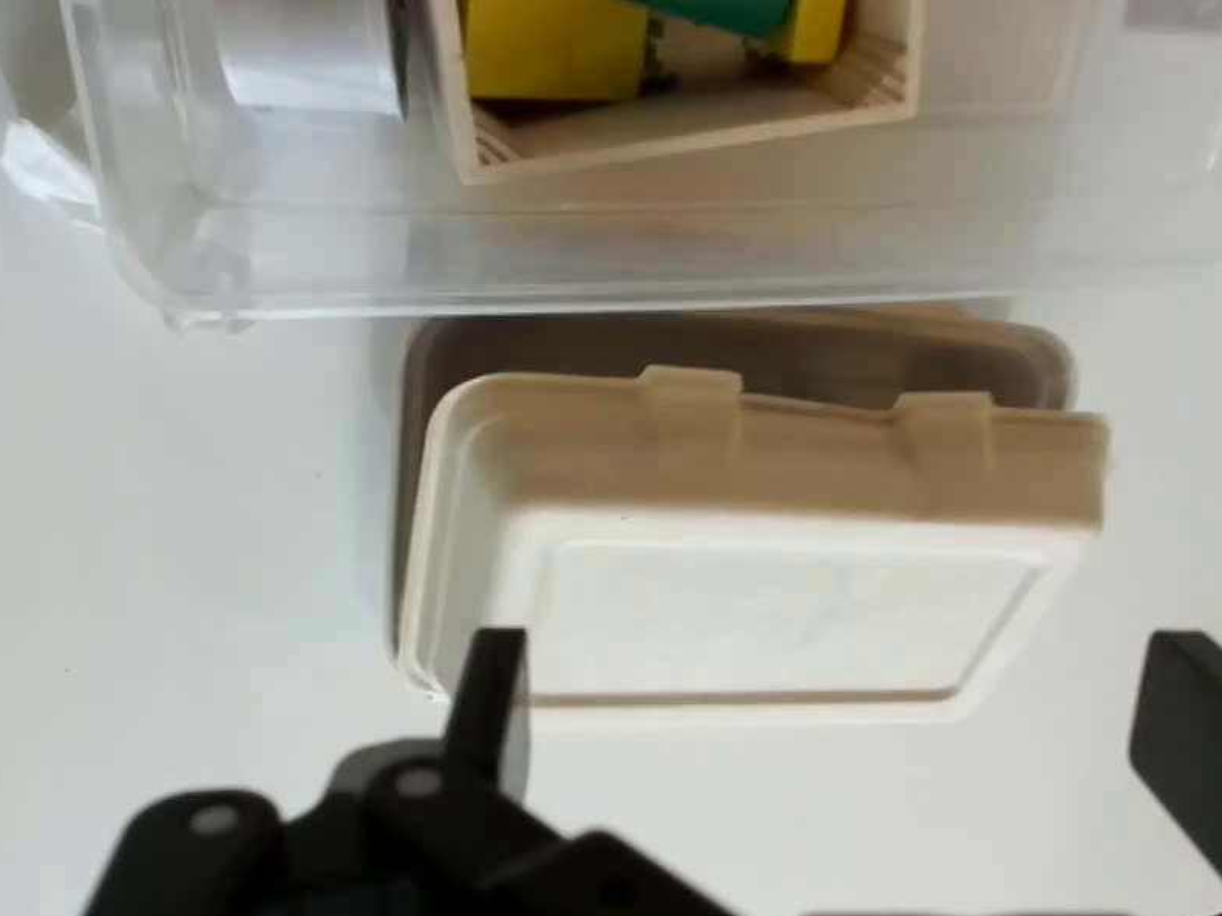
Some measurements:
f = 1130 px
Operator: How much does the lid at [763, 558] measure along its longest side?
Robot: ~20.9 cm
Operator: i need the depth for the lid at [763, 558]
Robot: ~34.1 cm
